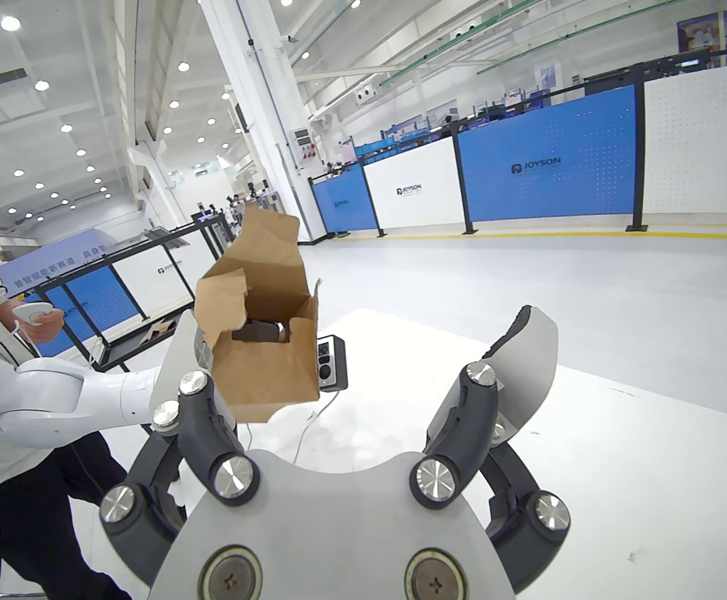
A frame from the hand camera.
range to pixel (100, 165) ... 4952 millimeters.
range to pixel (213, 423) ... 76 millimeters.
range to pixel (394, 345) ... 649 millimeters.
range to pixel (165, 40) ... 3386 millimeters.
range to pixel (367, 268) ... 3097 millimeters.
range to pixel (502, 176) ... 2548 millimeters.
